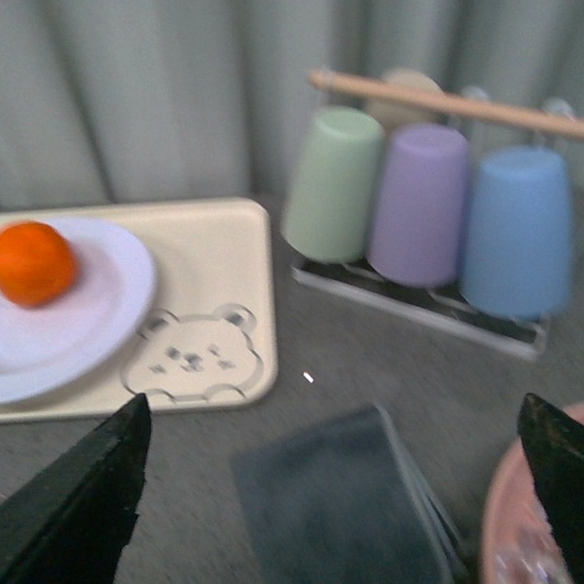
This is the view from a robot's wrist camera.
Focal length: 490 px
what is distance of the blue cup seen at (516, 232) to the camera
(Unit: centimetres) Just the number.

32.8

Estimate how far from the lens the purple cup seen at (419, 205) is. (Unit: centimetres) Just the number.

35.2

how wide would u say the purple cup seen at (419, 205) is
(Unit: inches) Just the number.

2.6

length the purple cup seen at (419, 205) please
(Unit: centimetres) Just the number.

12.2

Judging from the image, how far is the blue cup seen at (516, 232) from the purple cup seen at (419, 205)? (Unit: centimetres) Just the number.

6.9

